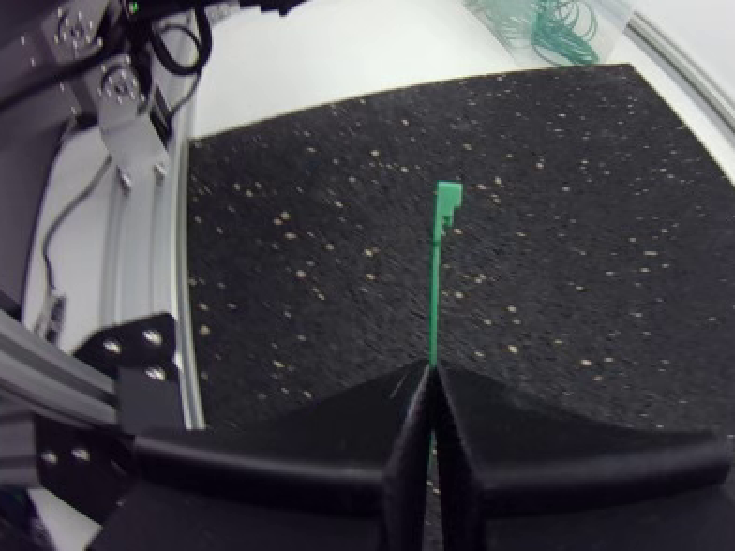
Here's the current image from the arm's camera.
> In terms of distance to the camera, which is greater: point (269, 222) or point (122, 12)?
point (269, 222)
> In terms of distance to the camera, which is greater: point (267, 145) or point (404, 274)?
point (267, 145)
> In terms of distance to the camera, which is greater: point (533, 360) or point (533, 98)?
point (533, 98)
